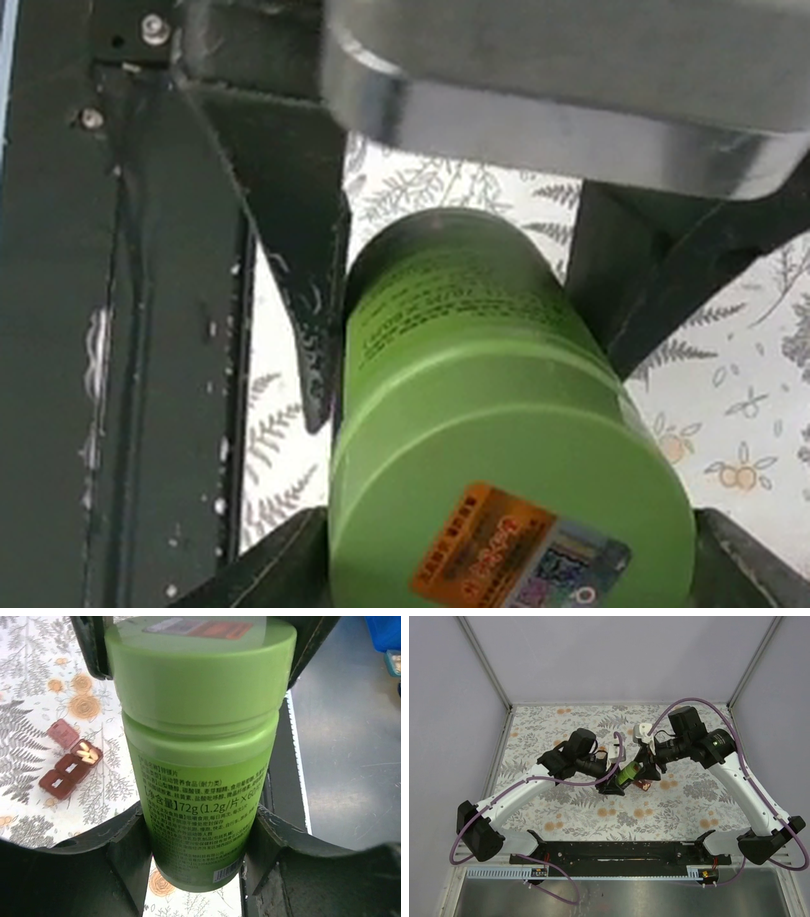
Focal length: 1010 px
Is the spot at pixel (422, 224) nearer to the camera than the spot at pixel (293, 63), or the other way round?
Answer: The spot at pixel (293, 63).
Is the spot at pixel (680, 463) nearer to the camera than the spot at pixel (434, 578), or the other way round?
Answer: The spot at pixel (434, 578).
Give the depth of the spot at pixel (206, 544) relative to the camera.
Answer: Around 46.1 centimeters.
Measure the spot at pixel (5, 176) to the spot at pixel (434, 578), straight line.
Answer: Around 45.2 centimeters.
Please determine how far apart the spot at pixel (206, 544) and the spot at pixel (108, 288) are.
Answer: Around 13.3 centimeters.
Let me know the depth of the spot at pixel (5, 176).
Answer: Around 52.3 centimeters.
the depth at the spot at pixel (108, 288)?
Answer: Around 50.1 centimeters.
